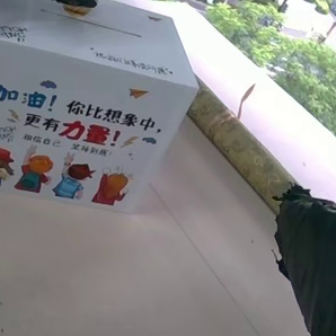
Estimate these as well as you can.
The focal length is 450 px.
Of the surface at column 212, row 190 and the gold coin at column 77, row 9, which sits deeper in the scene?
the surface at column 212, row 190
Is the surface at column 31, row 9 in front of the surface at column 226, row 251, as seen from the camera? Write 1 for yes and 0 for no.
1
What's the distance from my viewpoint to the surface at column 195, row 288?
15.1 inches
dist the gold coin at column 77, row 9 to the surface at column 226, row 251?
10.1 inches
